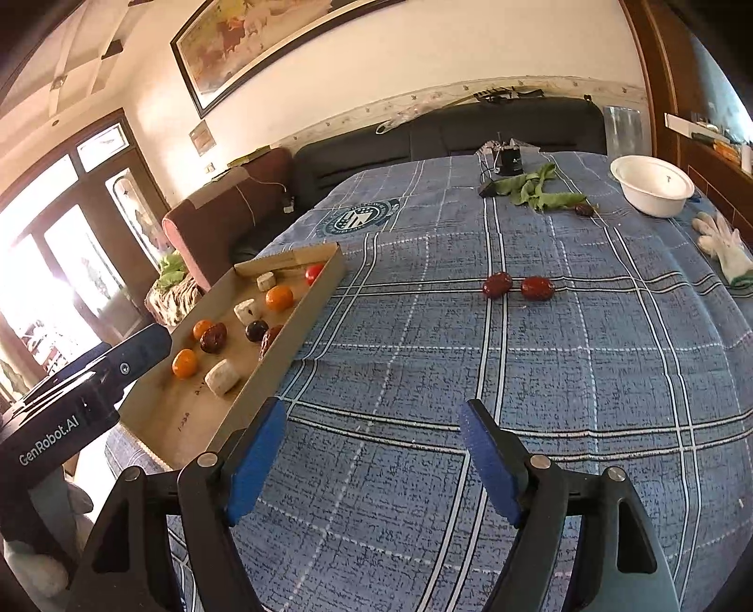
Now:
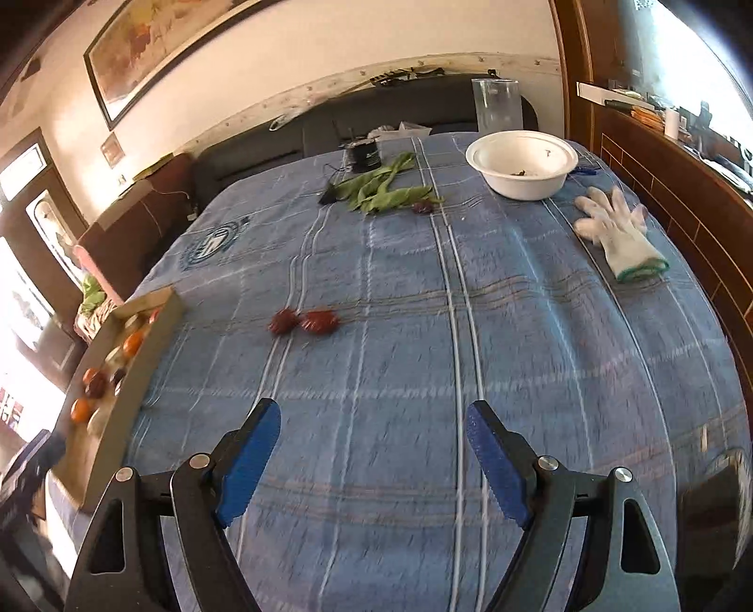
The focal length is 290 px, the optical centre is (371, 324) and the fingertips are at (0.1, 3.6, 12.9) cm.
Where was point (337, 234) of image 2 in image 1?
[517, 221]
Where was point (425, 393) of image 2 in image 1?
[639, 350]
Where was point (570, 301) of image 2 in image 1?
[706, 295]
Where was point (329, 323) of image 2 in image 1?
[548, 289]
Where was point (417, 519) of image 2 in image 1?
[655, 450]
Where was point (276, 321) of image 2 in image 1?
[489, 284]
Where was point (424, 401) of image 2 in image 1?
[640, 356]
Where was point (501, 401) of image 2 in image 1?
[686, 360]
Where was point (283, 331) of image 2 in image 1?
[496, 294]
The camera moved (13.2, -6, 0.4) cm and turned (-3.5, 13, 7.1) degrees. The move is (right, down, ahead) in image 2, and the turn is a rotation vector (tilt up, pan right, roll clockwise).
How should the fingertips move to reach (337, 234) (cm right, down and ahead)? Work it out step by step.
In image 1: (517, 221)
Lens distortion: too large to triangulate
Estimated depth ≈ 33.0 cm
Right of the camera ≈ -4.0 cm
Down from the camera ≈ -10.7 cm
From the fingertips = (right, down, depth) − fingertips = (-4.0, -10.7, 33.0) − (0.1, 3.6, 12.9) = (-4.1, -14.3, 20.1) cm
Between the fingers? no
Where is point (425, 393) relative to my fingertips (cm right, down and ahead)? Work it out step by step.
In image 1: (639, 350)
Lens distortion: too large to triangulate
Estimated depth ≈ 18.9 cm
Right of the camera = (x − centre x) × depth ÷ focal length = (425 − 371) × 18.9 ÷ 290 = 3.5 cm
Down from the camera = (y − centre y) × depth ÷ focal length = (393 − 324) × 18.9 ÷ 290 = 4.5 cm
From the fingertips = (right, down, depth) − fingertips = (3.5, 4.5, 18.9) − (0.1, 3.6, 12.9) = (3.4, 0.9, 6.0) cm
Between the fingers? no
